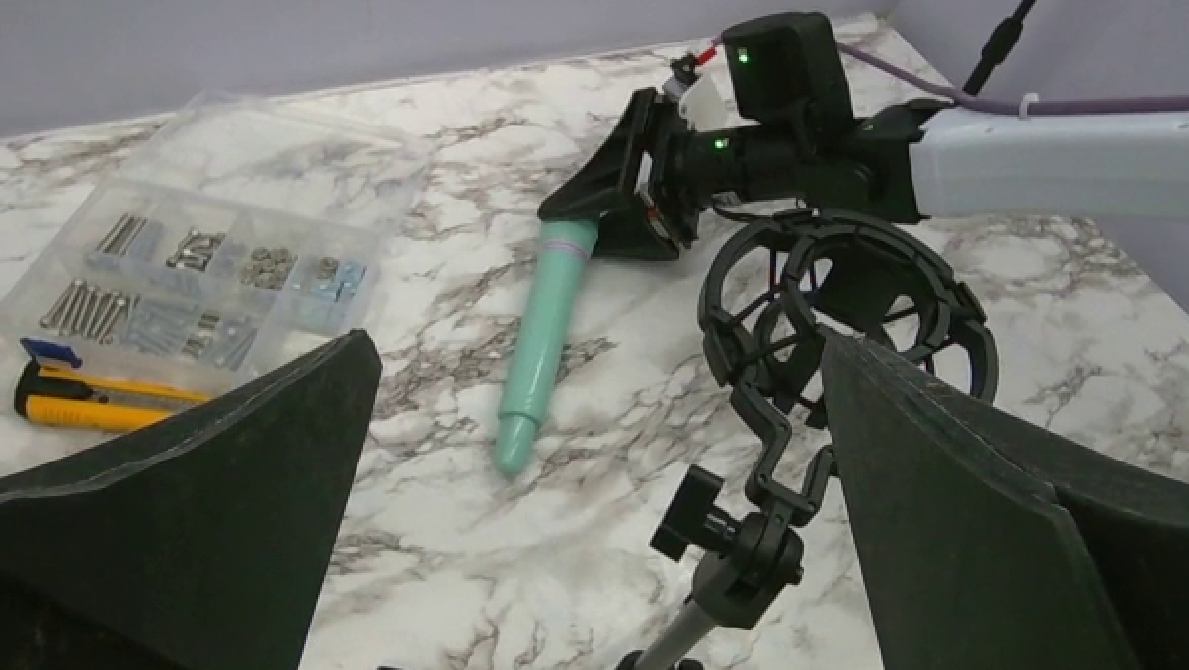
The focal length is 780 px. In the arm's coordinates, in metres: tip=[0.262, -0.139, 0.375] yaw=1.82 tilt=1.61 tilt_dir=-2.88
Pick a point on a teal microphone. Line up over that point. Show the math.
Teal microphone: at (546, 340)
Spot straight below the gripper: below the image
Gap right in the image ≈ 0.009 m
Gap up in the image ≈ 0.237 m
Image right, in the arm's axes = (cos(yaw), sin(yaw)) = (cos(1.82), sin(1.82)) = (-0.247, 0.969)
Image up, in the arm's axes = (-sin(yaw), cos(yaw)) = (-0.969, -0.247)
Move = gap right × image right + gap up × image up = 0.009 × (-0.247, 0.969) + 0.237 × (-0.969, -0.247) = (-0.232, -0.050) m
Target = tip + move = (0.262, -0.139) + (-0.232, -0.050) = (0.030, -0.189) m
Distance to move = √((-0.232)² + (-0.050)²) = 0.237 m
Lined up before moving (within 0.02 m)? 0.237 ≥ 0.02, so no
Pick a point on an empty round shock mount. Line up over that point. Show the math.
Empty round shock mount: at (852, 299)
Spot straight below the gripper: below the image
Gap right in the image ≈ 0.092 m
Gap up in the image ≈ 0.079 m
Image right, in the arm's axes = (cos(yaw), sin(yaw)) = (cos(1.82), sin(1.82)) = (-0.247, 0.969)
Image up, in the arm's axes = (-sin(yaw), cos(yaw)) = (-0.969, -0.247)
Move = gap right × image right + gap up × image up = 0.092 × (-0.247, 0.969) + 0.079 × (-0.969, -0.247) = (-0.099, 0.070) m
Target = tip + move = (0.262, -0.139) + (-0.099, 0.070) = (0.163, -0.069) m
Distance to move = √((-0.099)² + 0.070²) = 0.121 m
Lined up before moving (within 0.02 m)? 0.121 ≥ 0.02, so no
